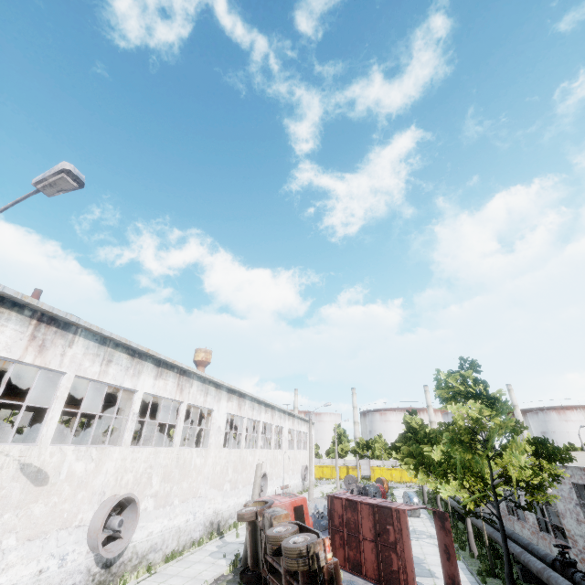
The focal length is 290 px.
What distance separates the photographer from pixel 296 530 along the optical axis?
36.7 feet

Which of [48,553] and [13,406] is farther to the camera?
[13,406]

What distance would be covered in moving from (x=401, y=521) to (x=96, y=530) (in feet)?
42.9

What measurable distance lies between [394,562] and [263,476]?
18540mm

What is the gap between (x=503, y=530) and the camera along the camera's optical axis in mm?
12570

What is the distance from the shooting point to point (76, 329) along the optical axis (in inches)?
491

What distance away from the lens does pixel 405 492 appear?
2898 centimetres

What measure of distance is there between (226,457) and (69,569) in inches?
495

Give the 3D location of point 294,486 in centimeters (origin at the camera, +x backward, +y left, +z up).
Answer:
(-3909, -31, -2596)

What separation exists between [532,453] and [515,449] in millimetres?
594

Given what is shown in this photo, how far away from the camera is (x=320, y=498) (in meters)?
23.2

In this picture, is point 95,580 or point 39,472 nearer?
point 39,472

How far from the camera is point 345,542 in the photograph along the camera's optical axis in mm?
15422

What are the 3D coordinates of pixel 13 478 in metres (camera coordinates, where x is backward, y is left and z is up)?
(-9.81, 9.37, -6.24)

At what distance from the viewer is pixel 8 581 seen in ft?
30.9

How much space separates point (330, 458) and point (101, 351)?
7480cm

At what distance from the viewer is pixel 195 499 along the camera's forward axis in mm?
18844

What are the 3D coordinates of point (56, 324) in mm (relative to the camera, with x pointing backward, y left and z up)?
(-11703, 9454, -1262)

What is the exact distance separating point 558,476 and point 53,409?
20.4 meters

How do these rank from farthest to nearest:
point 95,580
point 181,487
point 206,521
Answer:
point 206,521 → point 181,487 → point 95,580

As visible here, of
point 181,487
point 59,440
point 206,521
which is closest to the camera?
point 181,487

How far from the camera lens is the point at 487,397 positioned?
13914mm

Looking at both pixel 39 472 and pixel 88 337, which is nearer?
pixel 39 472
